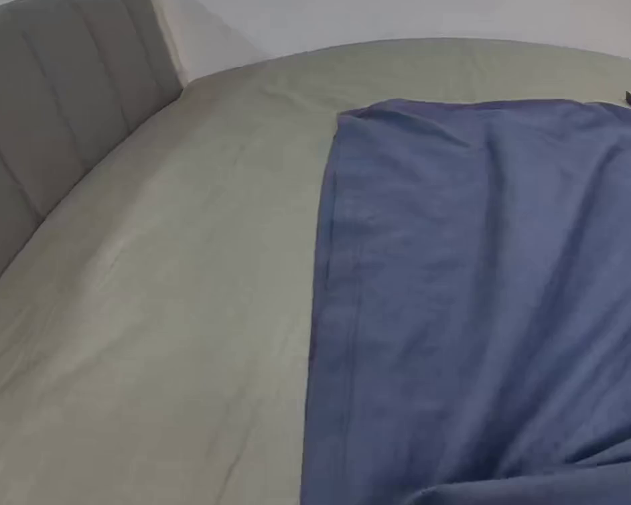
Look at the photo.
camera-to-point at (370, 487) distance (mm): 141
the point at (287, 301) depth (mm): 219
the point at (161, 238) depth estimate (mm): 314
range the point at (258, 233) to the point at (329, 171) (mm): 82
lens-to-point at (364, 485) distance (mm): 142
